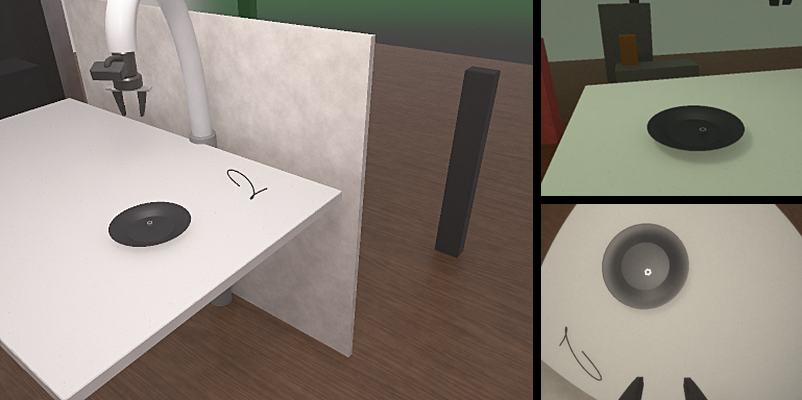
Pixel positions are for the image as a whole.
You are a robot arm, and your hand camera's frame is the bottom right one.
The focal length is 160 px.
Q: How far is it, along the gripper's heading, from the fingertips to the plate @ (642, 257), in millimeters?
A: Approximately 241 millimeters
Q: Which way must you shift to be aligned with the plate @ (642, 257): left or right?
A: Left
